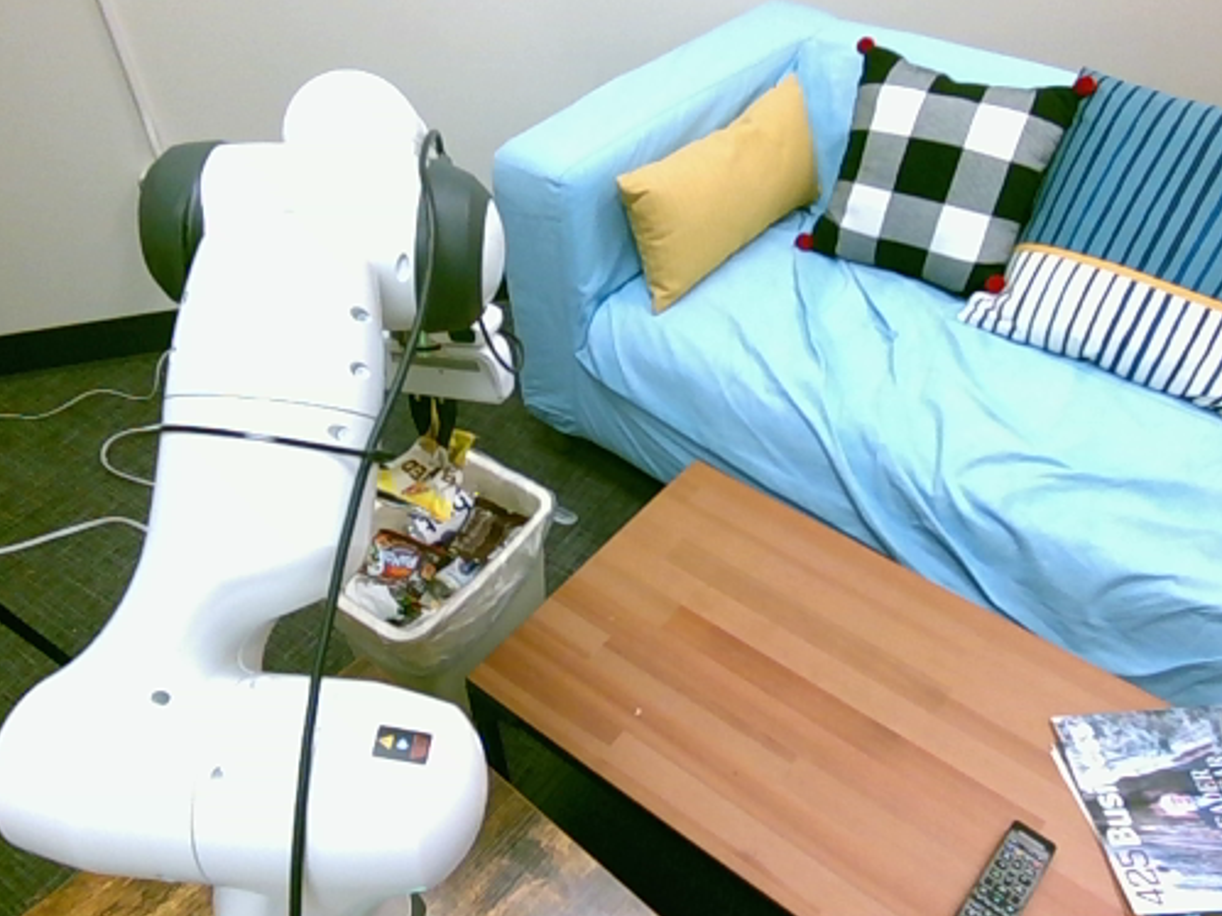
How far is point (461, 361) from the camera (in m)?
1.125
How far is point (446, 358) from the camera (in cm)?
112.8
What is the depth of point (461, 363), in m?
1.127
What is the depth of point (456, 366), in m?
1.131
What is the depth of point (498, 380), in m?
1.120
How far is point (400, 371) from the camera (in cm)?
115.1
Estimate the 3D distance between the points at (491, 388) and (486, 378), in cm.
1.3
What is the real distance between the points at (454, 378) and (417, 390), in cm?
5.5
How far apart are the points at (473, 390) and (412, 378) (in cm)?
7.7
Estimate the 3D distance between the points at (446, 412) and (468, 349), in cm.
10.7
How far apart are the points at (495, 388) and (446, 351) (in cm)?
7.0
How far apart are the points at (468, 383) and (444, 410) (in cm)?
6.0
